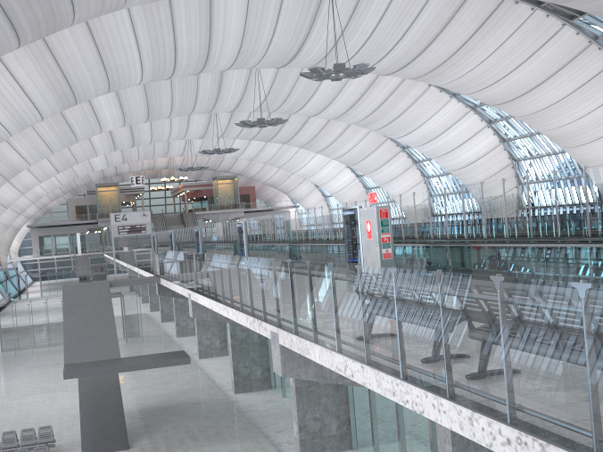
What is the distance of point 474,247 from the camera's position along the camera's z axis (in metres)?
15.7

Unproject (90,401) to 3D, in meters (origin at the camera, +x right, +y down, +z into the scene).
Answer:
(-7.24, 6.03, 27.20)

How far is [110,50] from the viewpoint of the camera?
4226 cm

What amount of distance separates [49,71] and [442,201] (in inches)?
1105

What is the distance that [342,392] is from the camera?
22904mm

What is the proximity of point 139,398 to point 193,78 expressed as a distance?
3378cm

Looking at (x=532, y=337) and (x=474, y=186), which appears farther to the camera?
(x=474, y=186)

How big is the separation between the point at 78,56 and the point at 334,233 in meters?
20.2

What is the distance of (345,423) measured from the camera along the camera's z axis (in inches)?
902

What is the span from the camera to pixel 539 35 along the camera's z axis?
47486 millimetres

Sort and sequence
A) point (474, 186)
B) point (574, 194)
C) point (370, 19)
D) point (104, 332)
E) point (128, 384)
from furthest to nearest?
point (370, 19)
point (128, 384)
point (104, 332)
point (474, 186)
point (574, 194)

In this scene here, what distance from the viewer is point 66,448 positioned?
83.0ft

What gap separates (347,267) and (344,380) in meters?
4.21

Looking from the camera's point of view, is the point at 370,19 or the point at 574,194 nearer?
the point at 574,194

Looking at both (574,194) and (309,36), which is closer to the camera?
(574,194)

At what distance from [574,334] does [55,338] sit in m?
47.7

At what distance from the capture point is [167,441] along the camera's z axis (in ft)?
82.6

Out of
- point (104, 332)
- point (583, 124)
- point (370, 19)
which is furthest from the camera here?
point (583, 124)

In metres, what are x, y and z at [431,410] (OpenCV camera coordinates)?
(1.13, 1.61, 6.87)

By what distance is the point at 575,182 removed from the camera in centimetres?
1486

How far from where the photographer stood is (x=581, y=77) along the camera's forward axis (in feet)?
164

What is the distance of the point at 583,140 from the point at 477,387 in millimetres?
52338

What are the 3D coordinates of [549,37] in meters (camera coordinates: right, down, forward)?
(14.99, -11.35, 47.61)
